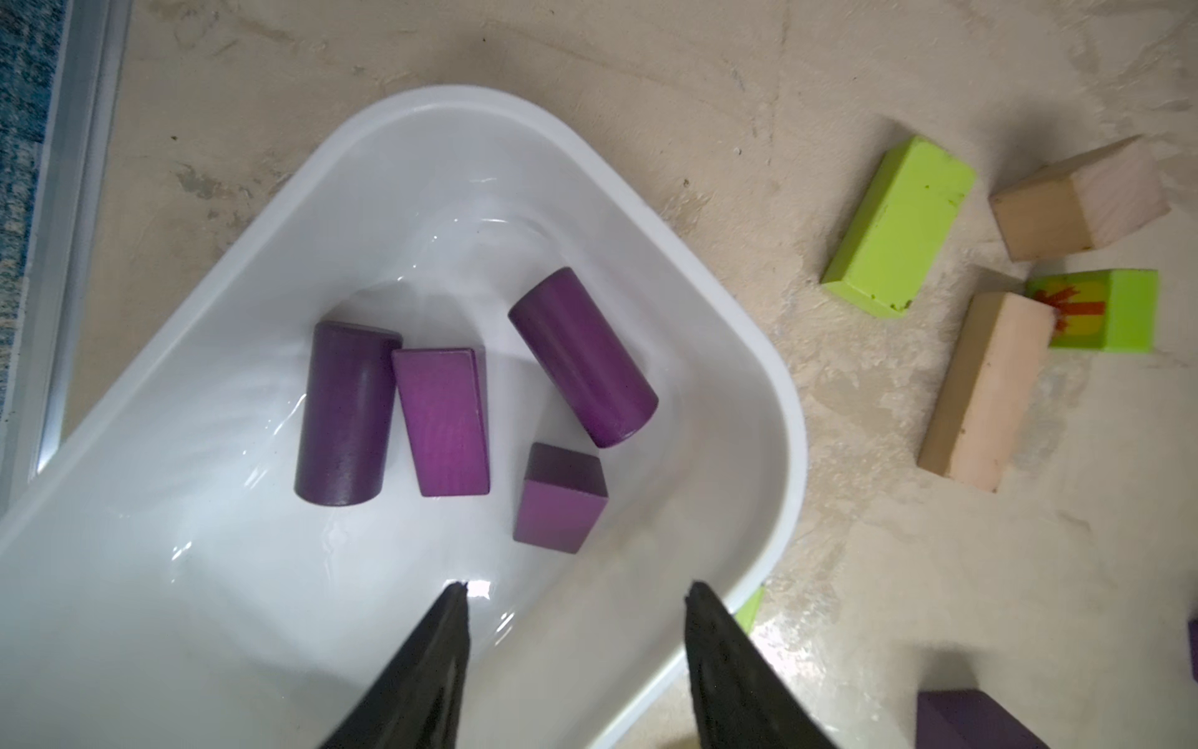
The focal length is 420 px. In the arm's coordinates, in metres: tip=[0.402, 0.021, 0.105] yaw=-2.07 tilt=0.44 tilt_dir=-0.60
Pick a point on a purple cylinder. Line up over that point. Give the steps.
Purple cylinder: pixel (345, 414)
Where the gripper would land: (573, 510)
Error right in the image ≈ -0.078 m
Error up in the image ≈ 0.033 m
Image right, in the arm's axes = (cos(yaw), sin(yaw)) = (cos(-2.07), sin(-2.07)) = (-0.479, -0.878)
Image up, in the arm's axes = (-sin(yaw), cos(yaw)) = (0.878, -0.479)
Move = error right × image right + error up × image up = -0.078 × (-0.479, -0.878) + 0.033 × (0.878, -0.479) = (0.066, 0.053) m
New position = tip + move = (0.402, 0.021) + (0.066, 0.053) = (0.468, 0.074) m
Length of the move = √(0.066² + 0.053²) = 0.085 m
Already lined up (within 0.02 m)? 0.085 ≥ 0.02, so no
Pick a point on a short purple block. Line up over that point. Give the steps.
Short purple block: pixel (561, 499)
Where the gripper would land: (573, 510)
Error right in the image ≈ -0.004 m
Error up in the image ≈ 0.003 m
Image right, in the arm's axes = (cos(yaw), sin(yaw)) = (cos(-2.07), sin(-2.07)) = (-0.479, -0.878)
Image up, in the arm's axes = (-sin(yaw), cos(yaw)) = (0.878, -0.479)
Move = error right × image right + error up × image up = -0.004 × (-0.479, -0.878) + 0.003 × (0.878, -0.479) = (0.005, 0.002) m
New position = tip + move = (0.402, 0.021) + (0.005, 0.002) = (0.407, 0.023) m
Length of the move = √(0.005² + 0.002²) = 0.005 m
Already lined up (within 0.02 m)? 0.005 < 0.02, so yes
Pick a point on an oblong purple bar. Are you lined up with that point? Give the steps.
Oblong purple bar: pixel (443, 421)
Where the gripper would land: (573, 510)
Error right in the image ≈ -0.048 m
Error up in the image ≈ 0.028 m
Image right, in the arm's axes = (cos(yaw), sin(yaw)) = (cos(-2.07), sin(-2.07)) = (-0.479, -0.878)
Image up, in the arm's axes = (-sin(yaw), cos(yaw)) = (0.878, -0.479)
Move = error right × image right + error up × image up = -0.048 × (-0.479, -0.878) + 0.028 × (0.878, -0.479) = (0.048, 0.029) m
New position = tip + move = (0.402, 0.021) + (0.048, 0.029) = (0.450, 0.050) m
Length of the move = √(0.048² + 0.029²) = 0.056 m
Lined up (within 0.02 m)? 0.056 ≥ 0.02, so no
